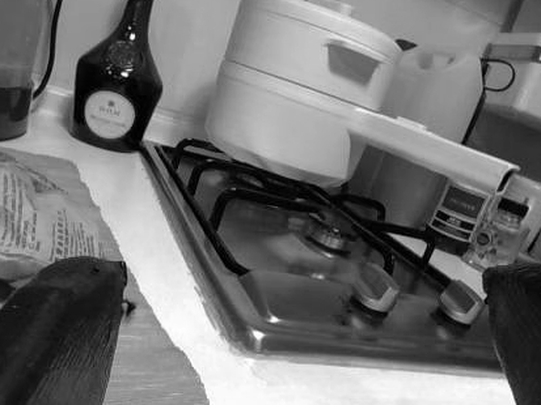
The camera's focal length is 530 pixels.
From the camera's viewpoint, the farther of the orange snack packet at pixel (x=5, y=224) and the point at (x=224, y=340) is the point at (x=224, y=340).
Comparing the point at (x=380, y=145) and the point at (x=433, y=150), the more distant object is the point at (x=380, y=145).
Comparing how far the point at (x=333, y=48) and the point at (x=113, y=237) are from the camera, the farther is the point at (x=333, y=48).
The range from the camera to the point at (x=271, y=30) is 56.0 centimetres.
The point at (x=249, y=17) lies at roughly 58.4 centimetres from the camera.
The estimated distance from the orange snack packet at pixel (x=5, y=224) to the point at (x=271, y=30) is 39.3 centimetres.
